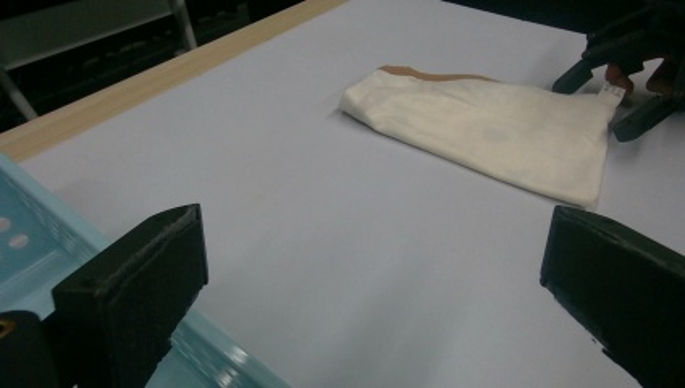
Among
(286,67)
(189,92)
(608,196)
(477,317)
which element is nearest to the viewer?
(477,317)

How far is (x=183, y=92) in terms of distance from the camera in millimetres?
373

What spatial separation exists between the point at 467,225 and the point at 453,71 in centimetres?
23.1

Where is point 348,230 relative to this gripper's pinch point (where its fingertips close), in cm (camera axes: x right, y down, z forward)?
(-0.6, 1.8, 14.0)

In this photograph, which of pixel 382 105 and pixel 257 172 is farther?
pixel 382 105

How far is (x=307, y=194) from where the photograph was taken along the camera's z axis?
10.87 inches

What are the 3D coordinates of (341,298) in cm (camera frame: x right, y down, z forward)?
(-0.1, 6.5, 21.8)

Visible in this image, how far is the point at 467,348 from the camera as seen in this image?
20.0cm

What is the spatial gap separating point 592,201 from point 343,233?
0.19 m

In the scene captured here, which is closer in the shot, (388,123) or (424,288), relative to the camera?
(424,288)

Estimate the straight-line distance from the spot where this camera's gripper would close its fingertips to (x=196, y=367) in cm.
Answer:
12.7

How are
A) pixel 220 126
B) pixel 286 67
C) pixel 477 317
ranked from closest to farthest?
pixel 477 317
pixel 220 126
pixel 286 67

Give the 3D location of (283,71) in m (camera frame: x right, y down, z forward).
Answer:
(-0.068, -0.142, 0.406)

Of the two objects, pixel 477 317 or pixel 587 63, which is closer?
pixel 477 317

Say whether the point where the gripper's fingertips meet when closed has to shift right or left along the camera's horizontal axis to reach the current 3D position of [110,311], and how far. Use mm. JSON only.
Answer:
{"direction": "left", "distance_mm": 46}

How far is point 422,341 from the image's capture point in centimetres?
20.1

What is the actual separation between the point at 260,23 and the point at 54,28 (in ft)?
3.96

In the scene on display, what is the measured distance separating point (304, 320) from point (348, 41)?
37.7cm

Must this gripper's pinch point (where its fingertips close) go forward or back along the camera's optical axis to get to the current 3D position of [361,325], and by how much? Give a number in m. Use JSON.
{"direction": "forward", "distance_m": 0.094}

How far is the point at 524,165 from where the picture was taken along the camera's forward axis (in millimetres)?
295

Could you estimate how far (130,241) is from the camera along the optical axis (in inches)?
2.66

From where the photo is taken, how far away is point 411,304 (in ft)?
0.71

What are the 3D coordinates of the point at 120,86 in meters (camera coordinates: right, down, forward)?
(-0.266, -0.129, 0.416)

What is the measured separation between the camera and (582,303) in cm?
7.6

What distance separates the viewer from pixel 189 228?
0.08 m

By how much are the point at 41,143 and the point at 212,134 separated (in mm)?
178

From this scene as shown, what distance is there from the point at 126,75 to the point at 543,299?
6.338 feet
